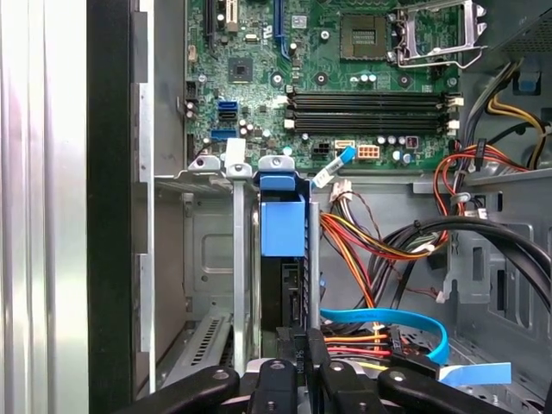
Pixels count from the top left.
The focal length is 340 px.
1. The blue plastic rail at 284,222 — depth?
16 cm
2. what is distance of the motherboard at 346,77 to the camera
30 cm
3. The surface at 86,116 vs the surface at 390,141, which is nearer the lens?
the surface at 86,116
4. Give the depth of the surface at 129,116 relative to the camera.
15 cm
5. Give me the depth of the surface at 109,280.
14 cm
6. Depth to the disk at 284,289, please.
17 cm
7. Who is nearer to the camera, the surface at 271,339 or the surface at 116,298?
the surface at 116,298
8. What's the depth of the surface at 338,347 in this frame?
16 cm
